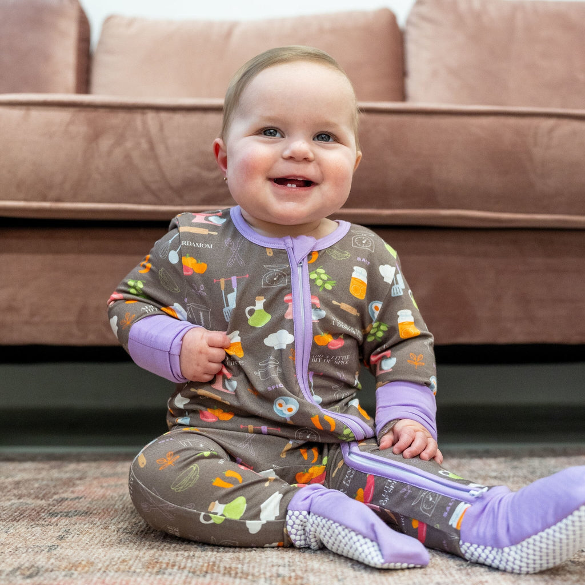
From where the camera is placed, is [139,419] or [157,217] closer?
[157,217]

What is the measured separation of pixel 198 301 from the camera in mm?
769

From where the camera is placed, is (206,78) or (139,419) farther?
(206,78)

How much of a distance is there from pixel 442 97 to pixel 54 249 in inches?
44.5

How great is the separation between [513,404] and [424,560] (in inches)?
37.7

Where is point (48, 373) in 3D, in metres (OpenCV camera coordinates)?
(-0.54, 0.18, 1.38)

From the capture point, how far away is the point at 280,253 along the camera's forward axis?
2.51 ft

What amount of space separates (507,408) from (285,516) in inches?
36.2

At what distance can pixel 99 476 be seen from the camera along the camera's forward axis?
880mm

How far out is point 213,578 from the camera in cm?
51

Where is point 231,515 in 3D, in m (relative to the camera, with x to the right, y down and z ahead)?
(-0.06, 0.21, 0.61)

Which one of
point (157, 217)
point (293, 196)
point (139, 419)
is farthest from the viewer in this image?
point (139, 419)

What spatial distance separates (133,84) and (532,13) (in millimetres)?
1088

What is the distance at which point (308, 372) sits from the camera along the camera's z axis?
74 centimetres

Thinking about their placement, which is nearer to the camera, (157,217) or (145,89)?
(157,217)

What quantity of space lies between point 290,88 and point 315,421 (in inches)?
15.0

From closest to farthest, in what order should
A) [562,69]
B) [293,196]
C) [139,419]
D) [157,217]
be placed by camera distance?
[293,196]
[157,217]
[139,419]
[562,69]

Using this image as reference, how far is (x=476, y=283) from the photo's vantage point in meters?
1.04

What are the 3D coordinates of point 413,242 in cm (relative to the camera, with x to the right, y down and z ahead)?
(20, -8, 103)

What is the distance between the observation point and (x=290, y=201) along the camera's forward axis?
29.1 inches

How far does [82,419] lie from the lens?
127cm

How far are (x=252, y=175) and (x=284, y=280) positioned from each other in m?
0.13

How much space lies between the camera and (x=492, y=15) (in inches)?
67.2
